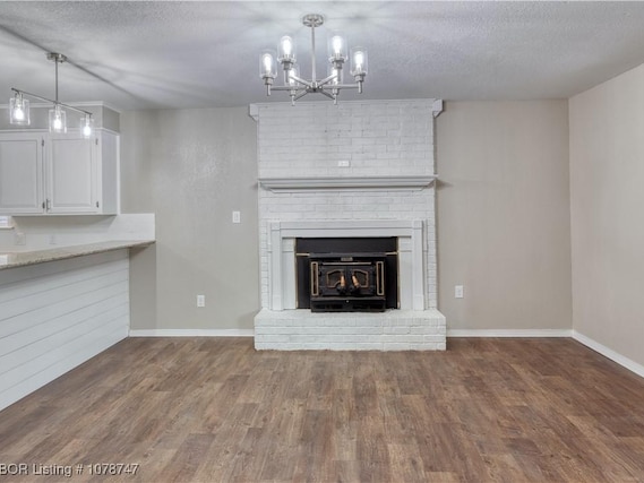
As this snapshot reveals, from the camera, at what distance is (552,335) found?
161 inches

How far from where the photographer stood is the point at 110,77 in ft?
10.7

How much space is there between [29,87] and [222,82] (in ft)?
5.22

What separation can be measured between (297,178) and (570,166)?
260 centimetres

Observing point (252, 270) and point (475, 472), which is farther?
point (252, 270)

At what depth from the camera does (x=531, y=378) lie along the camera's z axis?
3082 millimetres

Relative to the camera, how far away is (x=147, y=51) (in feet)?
9.03

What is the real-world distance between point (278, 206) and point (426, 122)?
5.33ft

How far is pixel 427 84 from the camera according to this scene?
355 cm

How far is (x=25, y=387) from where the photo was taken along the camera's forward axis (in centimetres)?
289

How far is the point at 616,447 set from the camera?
2156mm

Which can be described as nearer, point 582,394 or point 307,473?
point 307,473

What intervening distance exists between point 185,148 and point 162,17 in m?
2.04

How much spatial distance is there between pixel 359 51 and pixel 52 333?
2.91 metres

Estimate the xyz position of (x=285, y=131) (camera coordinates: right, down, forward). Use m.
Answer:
(-0.35, -1.06, 4.13)

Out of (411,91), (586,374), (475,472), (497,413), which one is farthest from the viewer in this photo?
(411,91)

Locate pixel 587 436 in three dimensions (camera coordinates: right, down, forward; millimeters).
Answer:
(1417, 1037, 2266)

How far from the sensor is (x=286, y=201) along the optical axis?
4.17 meters

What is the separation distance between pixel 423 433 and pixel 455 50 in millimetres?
2375

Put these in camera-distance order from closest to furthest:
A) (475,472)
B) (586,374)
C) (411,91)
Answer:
(475,472), (586,374), (411,91)

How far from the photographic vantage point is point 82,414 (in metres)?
2.61

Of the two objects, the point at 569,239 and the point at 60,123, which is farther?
the point at 569,239

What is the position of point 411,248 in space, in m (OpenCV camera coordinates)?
(0.86, 0.06, 4.10)
